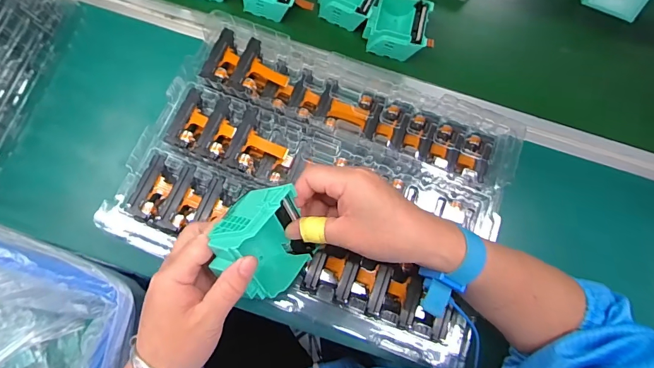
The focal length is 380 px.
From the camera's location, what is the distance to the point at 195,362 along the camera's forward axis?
0.269m

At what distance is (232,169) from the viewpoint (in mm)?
400

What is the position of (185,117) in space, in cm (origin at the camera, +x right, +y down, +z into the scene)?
(-15.5, -7.2, 41.4)

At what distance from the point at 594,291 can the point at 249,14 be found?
20.37 inches

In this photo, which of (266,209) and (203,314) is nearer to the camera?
(203,314)

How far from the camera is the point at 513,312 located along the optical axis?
322 millimetres

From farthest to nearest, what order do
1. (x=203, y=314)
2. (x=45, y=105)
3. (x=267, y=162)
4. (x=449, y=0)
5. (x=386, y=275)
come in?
(x=449, y=0) > (x=45, y=105) > (x=267, y=162) > (x=386, y=275) > (x=203, y=314)

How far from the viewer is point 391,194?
11.37 inches

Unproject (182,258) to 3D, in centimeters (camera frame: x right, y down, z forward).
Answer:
(-10.6, 5.4, 27.9)

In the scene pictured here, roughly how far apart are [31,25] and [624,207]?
31.06 inches

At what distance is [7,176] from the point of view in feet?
1.514

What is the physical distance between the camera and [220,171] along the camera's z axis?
398 mm

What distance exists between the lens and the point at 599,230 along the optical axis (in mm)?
569

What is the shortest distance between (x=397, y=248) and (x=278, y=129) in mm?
210

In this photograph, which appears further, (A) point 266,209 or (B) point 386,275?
(B) point 386,275

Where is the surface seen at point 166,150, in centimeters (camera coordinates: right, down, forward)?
(-16.9, -3.6, 39.9)

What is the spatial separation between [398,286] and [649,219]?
14.64 inches

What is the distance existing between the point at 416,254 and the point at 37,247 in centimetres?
36.1

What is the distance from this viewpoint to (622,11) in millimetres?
553

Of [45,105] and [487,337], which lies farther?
[45,105]

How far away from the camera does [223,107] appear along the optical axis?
1.358 ft

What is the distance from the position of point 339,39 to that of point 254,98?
176mm

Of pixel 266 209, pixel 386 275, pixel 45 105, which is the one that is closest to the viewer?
pixel 266 209
